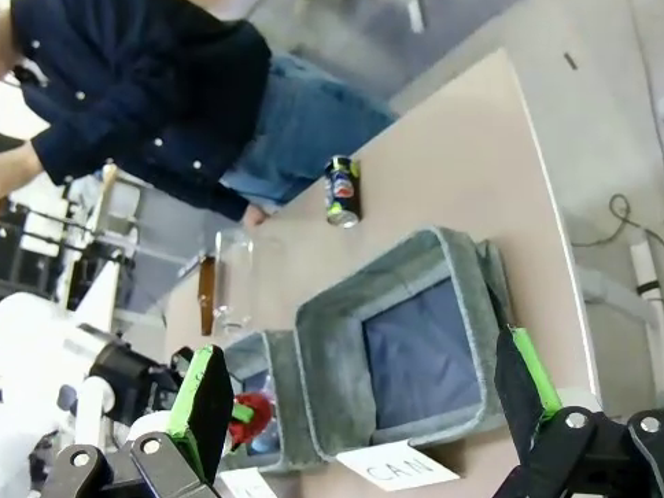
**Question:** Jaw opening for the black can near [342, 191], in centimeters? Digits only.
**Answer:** 5

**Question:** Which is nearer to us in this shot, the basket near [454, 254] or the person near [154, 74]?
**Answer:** basket

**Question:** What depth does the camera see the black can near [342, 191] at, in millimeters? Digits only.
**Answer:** 809

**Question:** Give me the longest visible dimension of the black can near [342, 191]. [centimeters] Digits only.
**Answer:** 12

